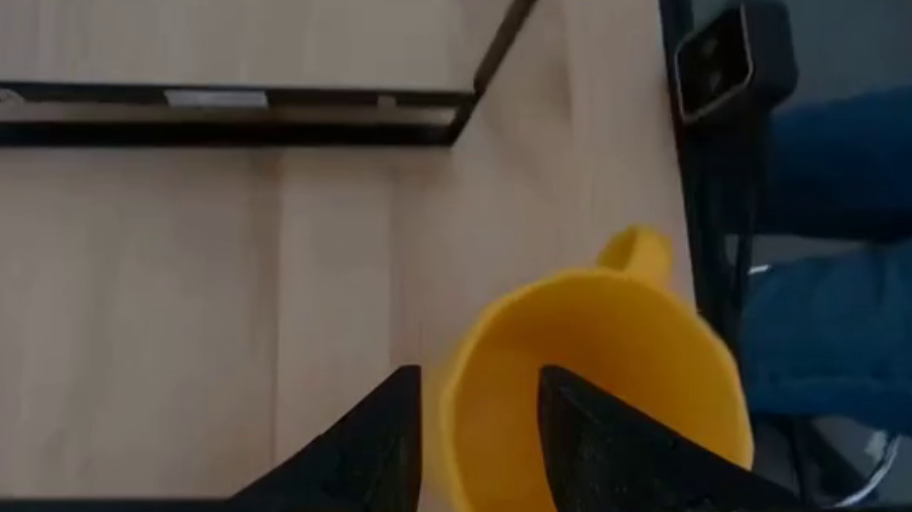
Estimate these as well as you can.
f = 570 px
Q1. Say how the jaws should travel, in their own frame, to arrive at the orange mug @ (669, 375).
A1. right 6.2cm, down 2.7cm, forward 5.9cm

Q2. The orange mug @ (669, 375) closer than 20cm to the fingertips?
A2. yes

